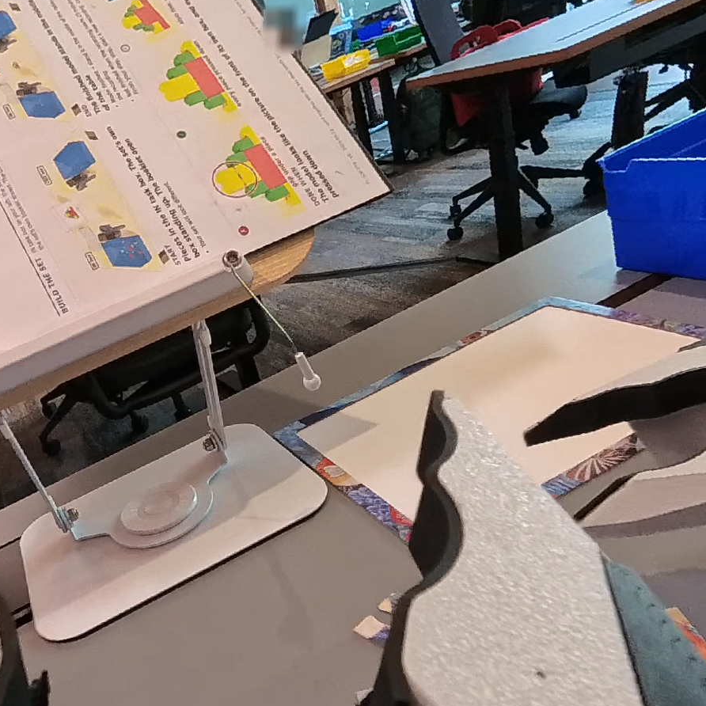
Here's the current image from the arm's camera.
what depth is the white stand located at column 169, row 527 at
436 millimeters.
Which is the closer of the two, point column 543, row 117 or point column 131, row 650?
point column 131, row 650
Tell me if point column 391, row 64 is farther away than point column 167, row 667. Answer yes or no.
Yes
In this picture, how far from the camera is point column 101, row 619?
About 367 millimeters.
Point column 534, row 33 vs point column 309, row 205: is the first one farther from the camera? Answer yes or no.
Yes
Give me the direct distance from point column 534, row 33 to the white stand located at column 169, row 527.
Estimated: 2762 millimeters.
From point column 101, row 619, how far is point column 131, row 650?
I get 38 millimeters.
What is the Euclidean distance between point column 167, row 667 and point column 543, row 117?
About 3124 millimeters.
